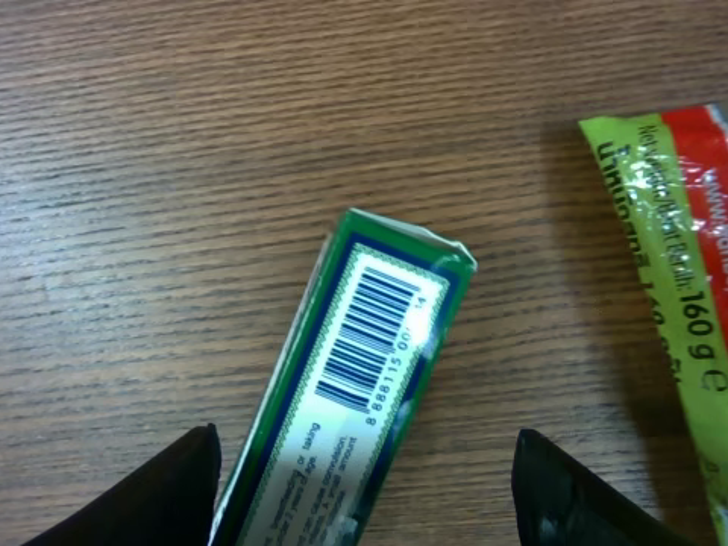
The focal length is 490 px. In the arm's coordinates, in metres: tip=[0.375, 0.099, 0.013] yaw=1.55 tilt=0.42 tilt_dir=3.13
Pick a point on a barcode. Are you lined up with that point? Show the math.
Barcode: at (378, 308)
Where the gripper would land: (364, 452)
Gap right in the image ≈ 0.002 m
Gap up in the image ≈ 0.028 m
Image right, in the arm's axes = (cos(yaw), sin(yaw)) = (cos(1.55), sin(1.55)) = (0.021, 1.000)
Image up, in the arm's axes = (-sin(yaw), cos(yaw)) = (-1.000, 0.021)
Move = gap right * image right + gap up * image up = 0.002 * (0.021, 1.000) + 0.028 * (-1.000, 0.021) = (-0.028, 0.003) m
Goal = tip + move = (0.375, 0.099) + (-0.028, 0.003) = (0.347, 0.102) m
Length of the move = sqrt((-0.028)^2 + 0.003^2) = 0.028 m
Lined up (within 0.02 m)? 0.028 >= 0.02, so no
